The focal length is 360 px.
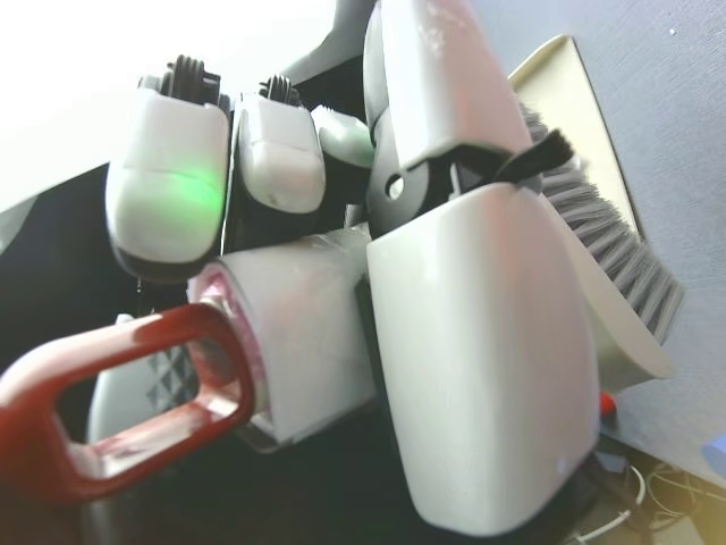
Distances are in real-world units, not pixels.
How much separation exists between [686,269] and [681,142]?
0.092 metres

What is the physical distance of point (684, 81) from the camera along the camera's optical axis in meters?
0.197

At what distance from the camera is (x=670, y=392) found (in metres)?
0.314

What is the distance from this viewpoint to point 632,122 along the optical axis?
0.781 ft

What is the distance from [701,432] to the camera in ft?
0.983

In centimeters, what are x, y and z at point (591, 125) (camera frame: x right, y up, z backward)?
(17.3, 12.1, -26.9)

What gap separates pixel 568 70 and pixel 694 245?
0.157m

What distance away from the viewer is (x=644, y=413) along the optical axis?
1.194 feet

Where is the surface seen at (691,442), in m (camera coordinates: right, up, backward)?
(0.300, -0.147, -0.316)

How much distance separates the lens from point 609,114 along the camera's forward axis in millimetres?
252

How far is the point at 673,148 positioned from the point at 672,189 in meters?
0.028

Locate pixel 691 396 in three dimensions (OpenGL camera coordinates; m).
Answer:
(0.278, -0.098, -0.294)

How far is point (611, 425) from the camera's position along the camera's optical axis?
436 mm

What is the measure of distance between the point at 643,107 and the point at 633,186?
0.189 feet

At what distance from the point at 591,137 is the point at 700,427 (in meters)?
0.267

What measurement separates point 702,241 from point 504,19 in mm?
241

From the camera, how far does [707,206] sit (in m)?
0.217

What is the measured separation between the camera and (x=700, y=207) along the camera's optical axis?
8.71 inches
